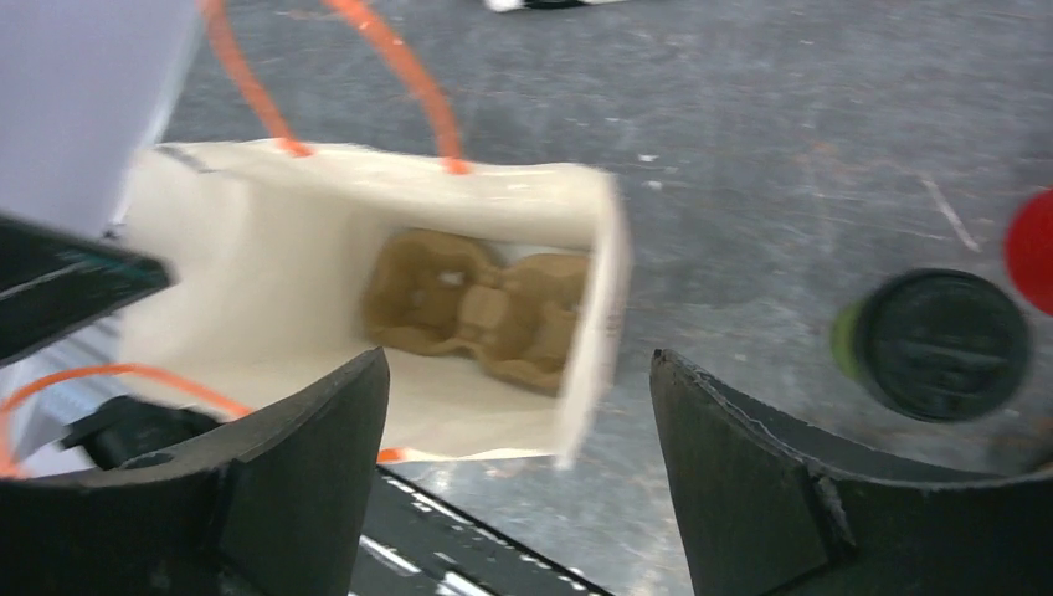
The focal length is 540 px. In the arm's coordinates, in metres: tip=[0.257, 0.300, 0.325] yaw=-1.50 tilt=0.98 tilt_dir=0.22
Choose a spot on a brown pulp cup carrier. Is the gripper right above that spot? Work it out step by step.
Brown pulp cup carrier: at (447, 304)
Spot straight below the gripper: (605, 346)
Error right in the image ≈ -0.137 m
Error up in the image ≈ 0.038 m
Image right, in the arm's axes = (cos(yaw), sin(yaw)) = (cos(-1.50), sin(-1.50)) = (0.071, -0.997)
Image up, in the arm's axes = (-sin(yaw), cos(yaw)) = (0.997, 0.071)
Move = error right × image right + error up × image up = -0.137 × (0.071, -0.997) + 0.038 × (0.997, 0.071) = (0.028, 0.139) m
Goal = tip + move = (0.257, 0.300) + (0.028, 0.139) = (0.285, 0.439) m
Length of the move = √(0.028² + 0.139²) = 0.142 m
Lined up (within 0.02 m)? 0.142 ≥ 0.02, so no
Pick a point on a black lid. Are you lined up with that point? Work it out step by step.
Black lid: at (941, 325)
Spot straight below the gripper: (605, 346)
Error right in the image ≈ 0.199 m
Error up in the image ≈ 0.013 m
Image right, in the arm's axes = (cos(yaw), sin(yaw)) = (cos(-1.50), sin(-1.50)) = (0.071, -0.997)
Image up, in the arm's axes = (-sin(yaw), cos(yaw)) = (0.997, 0.071)
Move = error right × image right + error up × image up = 0.199 × (0.071, -0.997) + 0.013 × (0.997, 0.071) = (0.027, -0.197) m
Goal = tip + move = (0.257, 0.300) + (0.027, -0.197) = (0.284, 0.103) m
Length of the move = √(0.027² + (-0.197)²) = 0.199 m
Lined up (within 0.02 m)? 0.199 ≥ 0.02, so no
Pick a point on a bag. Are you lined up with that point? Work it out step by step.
Bag: at (268, 224)
Spot straight below the gripper: (605, 346)
Error right in the image ≈ -0.178 m
Error up in the image ≈ 0.074 m
Image right, in the arm's axes = (cos(yaw), sin(yaw)) = (cos(-1.50), sin(-1.50)) = (0.071, -0.997)
Image up, in the arm's axes = (-sin(yaw), cos(yaw)) = (0.997, 0.071)
Move = error right × image right + error up × image up = -0.178 × (0.071, -0.997) + 0.074 × (0.997, 0.071) = (0.061, 0.183) m
Goal = tip + move = (0.257, 0.300) + (0.061, 0.183) = (0.318, 0.483) m
Length of the move = √(0.061² + 0.183²) = 0.193 m
Lined up (within 0.02 m)? 0.193 ≥ 0.02, so no
